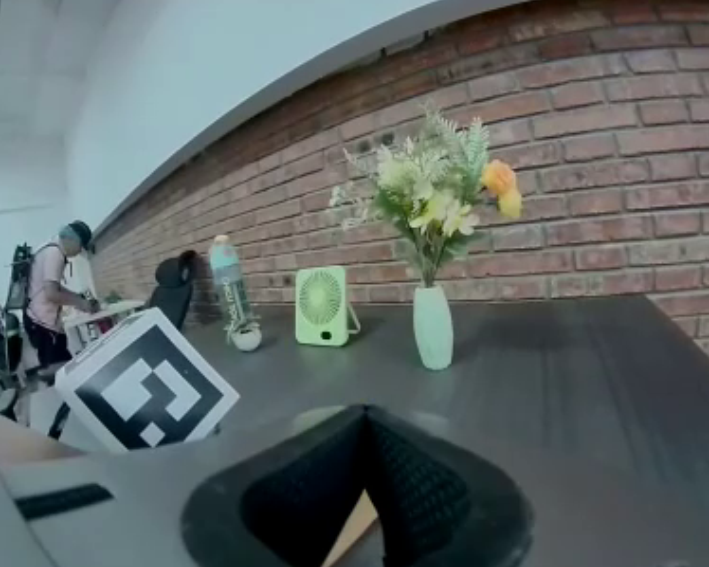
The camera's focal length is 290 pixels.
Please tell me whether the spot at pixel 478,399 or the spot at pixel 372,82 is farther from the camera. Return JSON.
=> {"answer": "spot at pixel 372,82"}
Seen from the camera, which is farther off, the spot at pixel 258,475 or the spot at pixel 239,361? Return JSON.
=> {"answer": "spot at pixel 239,361"}
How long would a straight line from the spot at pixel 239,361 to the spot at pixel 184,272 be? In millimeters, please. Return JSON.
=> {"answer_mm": 815}
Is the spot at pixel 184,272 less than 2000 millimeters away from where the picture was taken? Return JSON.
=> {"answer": true}
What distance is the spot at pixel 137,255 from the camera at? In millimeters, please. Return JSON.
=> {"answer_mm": 1823}
